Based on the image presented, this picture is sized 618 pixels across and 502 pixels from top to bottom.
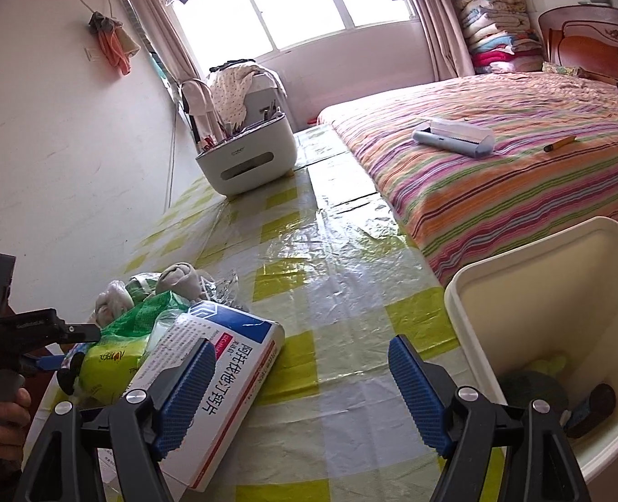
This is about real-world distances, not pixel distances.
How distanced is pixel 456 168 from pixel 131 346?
0.41 metres

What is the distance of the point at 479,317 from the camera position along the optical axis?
177 millimetres

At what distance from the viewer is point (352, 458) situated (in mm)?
119

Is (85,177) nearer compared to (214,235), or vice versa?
(214,235)

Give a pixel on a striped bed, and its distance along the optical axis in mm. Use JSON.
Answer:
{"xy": [506, 162], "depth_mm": 304}

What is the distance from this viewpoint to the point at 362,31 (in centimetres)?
202.6

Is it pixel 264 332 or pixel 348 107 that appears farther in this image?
pixel 348 107

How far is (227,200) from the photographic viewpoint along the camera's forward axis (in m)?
0.59

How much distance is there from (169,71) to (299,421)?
1947 mm

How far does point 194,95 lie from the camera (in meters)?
1.48

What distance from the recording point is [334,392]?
15.9cm

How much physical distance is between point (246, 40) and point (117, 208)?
88.06 inches

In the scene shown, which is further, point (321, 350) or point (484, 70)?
point (484, 70)

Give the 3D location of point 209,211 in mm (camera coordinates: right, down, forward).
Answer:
(-218, -89, 587)

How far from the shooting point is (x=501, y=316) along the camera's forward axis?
17.5cm

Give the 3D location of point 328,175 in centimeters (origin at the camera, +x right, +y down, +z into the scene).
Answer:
(3.4, -13.4, 48.6)

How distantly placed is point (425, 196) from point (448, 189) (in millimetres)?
32

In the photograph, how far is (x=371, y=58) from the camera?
7.219ft

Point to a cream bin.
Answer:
[575, 344]
